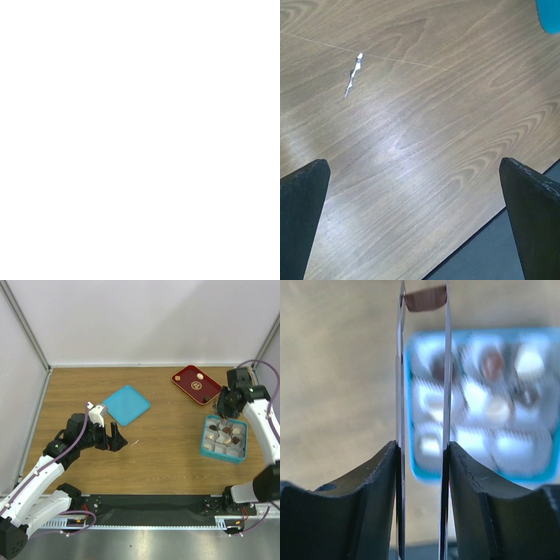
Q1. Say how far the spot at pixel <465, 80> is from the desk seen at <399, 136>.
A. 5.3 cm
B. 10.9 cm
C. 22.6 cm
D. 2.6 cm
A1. B.

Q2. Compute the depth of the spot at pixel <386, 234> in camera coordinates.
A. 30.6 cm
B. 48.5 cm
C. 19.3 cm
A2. A.

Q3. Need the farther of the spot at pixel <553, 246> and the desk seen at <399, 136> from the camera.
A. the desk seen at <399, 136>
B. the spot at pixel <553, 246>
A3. A.

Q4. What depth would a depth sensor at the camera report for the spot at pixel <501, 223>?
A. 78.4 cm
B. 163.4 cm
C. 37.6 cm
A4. C.

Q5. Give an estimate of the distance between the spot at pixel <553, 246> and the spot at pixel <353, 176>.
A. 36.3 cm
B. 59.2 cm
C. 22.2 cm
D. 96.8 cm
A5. C.

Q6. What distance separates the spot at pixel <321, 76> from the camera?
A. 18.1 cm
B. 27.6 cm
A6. B.

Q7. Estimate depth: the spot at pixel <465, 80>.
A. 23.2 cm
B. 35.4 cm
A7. B.

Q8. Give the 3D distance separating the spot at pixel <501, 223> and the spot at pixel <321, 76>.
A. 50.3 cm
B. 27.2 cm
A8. B.

